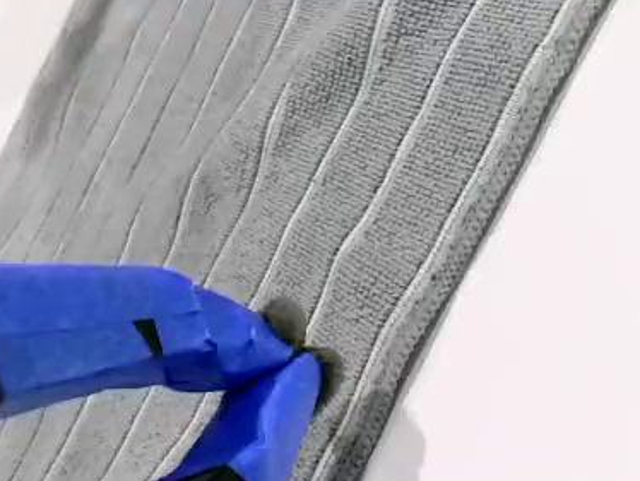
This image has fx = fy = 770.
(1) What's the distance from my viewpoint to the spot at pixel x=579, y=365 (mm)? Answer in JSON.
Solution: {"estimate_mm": 132}
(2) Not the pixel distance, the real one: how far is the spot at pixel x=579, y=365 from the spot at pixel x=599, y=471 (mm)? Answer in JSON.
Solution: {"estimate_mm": 19}
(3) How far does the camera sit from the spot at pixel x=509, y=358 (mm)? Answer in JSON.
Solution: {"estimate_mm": 143}
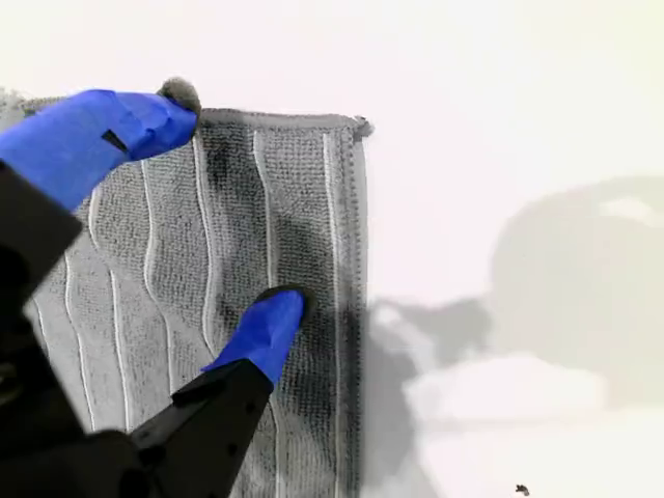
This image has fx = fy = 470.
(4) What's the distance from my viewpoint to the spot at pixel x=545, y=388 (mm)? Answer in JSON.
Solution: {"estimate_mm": 135}
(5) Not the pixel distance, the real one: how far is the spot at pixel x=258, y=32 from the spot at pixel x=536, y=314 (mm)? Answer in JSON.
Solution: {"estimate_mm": 113}
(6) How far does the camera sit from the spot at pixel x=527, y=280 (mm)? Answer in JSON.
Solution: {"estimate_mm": 128}
